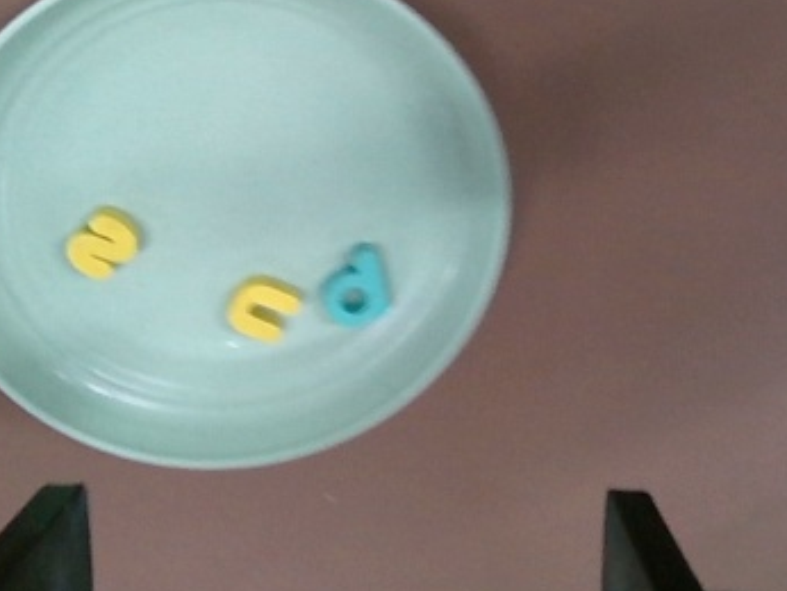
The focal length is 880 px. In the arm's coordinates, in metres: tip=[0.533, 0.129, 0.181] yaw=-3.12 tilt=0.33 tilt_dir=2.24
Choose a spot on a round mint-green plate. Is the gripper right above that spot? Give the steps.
Round mint-green plate: pixel (253, 101)
Spot straight below the gripper: (281, 179)
Offset right in the image ≈ -0.008 m
Offset up in the image ≈ 0.031 m
Image right, in the arm's axes = (cos(yaw), sin(yaw)) = (cos(-3.12), sin(-3.12)) = (-1.000, -0.022)
Image up, in the arm's axes = (-sin(yaw), cos(yaw)) = (0.022, -1.000)
Move = offset right * image right + offset up * image up = -0.008 * (-1.000, -0.022) + 0.031 * (0.022, -1.000) = (0.009, -0.031) m
Target = tip + move = (0.533, 0.129) + (0.009, -0.031) = (0.542, 0.098) m
Distance to move = sqrt(0.009^2 + (-0.031)^2) = 0.032 m
Lined up (within 0.02 m)? 0.032 >= 0.02, so no
